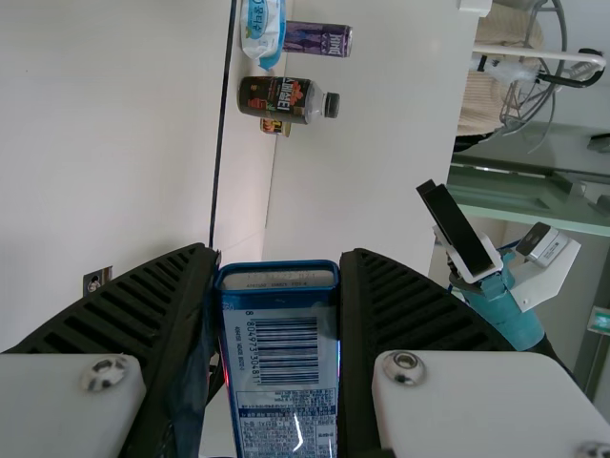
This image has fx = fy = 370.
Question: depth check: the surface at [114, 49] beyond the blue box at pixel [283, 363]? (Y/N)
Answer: Y.

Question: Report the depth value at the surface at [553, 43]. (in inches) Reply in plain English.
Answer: The estimated depth of the surface at [553, 43] from the camera is 44.9 in.

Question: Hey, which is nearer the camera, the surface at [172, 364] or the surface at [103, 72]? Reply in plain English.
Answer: Looking at the surface at [172, 364] and the surface at [103, 72], the camera sits closer to the surface at [172, 364].

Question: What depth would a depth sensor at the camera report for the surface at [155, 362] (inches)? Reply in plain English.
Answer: In camera coordinates, the surface at [155, 362] has a depth of 3.0 in.

